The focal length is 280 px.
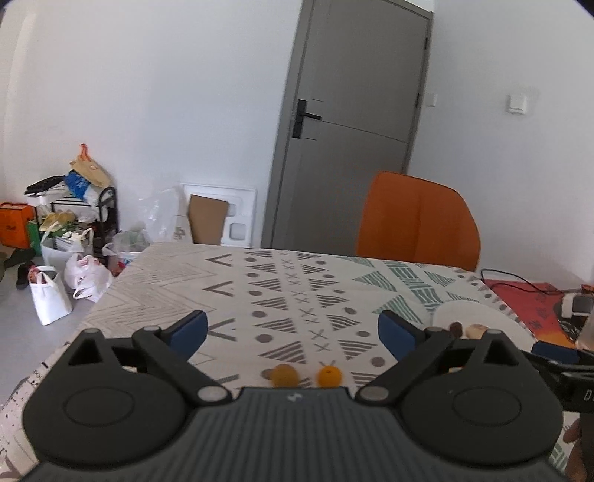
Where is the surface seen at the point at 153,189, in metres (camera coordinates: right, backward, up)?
(-0.883, -1.536, 0.368)

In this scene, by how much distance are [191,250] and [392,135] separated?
1579mm

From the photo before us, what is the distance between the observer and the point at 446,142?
129.2cm

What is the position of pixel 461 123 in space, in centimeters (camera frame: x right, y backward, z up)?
(88.2, -115.6, 66.2)

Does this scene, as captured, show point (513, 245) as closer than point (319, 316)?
No

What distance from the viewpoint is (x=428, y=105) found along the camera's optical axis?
143.3cm

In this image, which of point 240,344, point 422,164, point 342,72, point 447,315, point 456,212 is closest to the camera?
point 240,344

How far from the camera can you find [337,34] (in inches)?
50.31

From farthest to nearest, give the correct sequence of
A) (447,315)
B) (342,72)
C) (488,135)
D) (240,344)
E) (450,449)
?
(342,72), (488,135), (447,315), (240,344), (450,449)

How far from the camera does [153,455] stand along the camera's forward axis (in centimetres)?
3.6

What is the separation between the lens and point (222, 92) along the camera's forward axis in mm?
1367

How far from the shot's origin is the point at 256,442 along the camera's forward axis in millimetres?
44

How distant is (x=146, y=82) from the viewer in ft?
4.100

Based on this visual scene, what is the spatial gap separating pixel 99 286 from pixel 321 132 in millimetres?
1499

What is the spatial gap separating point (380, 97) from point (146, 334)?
1802 mm

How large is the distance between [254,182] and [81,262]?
1.100 meters

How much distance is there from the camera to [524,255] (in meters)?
0.799

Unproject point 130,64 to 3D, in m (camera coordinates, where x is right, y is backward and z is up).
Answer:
(-0.999, -1.171, 1.114)

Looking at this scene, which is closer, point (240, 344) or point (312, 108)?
point (240, 344)

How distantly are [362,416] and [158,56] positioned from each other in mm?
1830

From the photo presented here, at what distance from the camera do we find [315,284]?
42.5cm

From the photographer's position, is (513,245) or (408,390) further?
(513,245)

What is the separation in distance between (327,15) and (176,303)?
1.754 m
